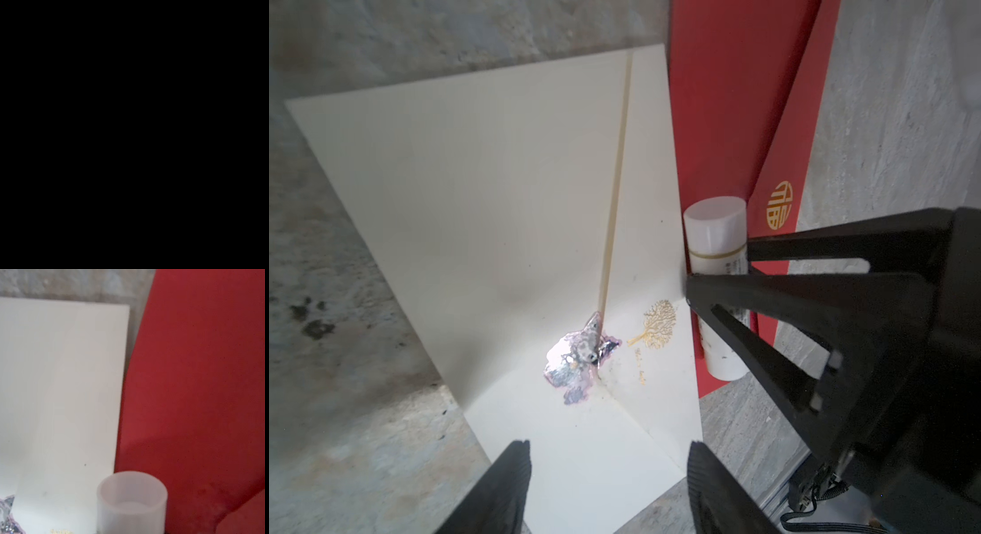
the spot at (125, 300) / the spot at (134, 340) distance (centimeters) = 1.3
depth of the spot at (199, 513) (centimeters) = 8.5
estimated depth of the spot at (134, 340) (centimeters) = 8.1
